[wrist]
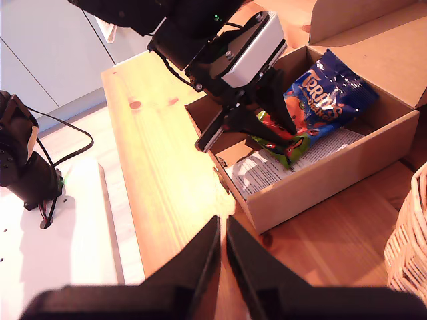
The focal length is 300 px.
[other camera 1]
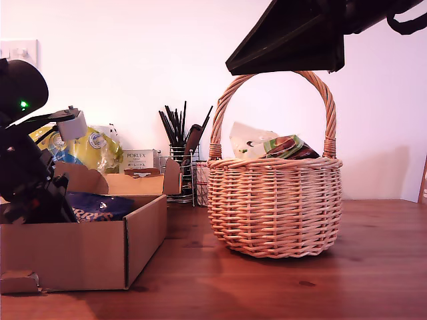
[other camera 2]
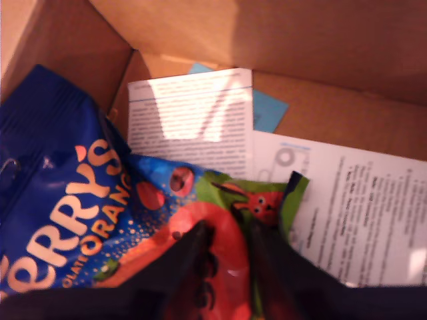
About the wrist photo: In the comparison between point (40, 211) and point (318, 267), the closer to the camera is point (318, 267).
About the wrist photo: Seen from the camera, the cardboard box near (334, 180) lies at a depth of 0.33 m.
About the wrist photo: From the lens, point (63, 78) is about 2.04 m away.
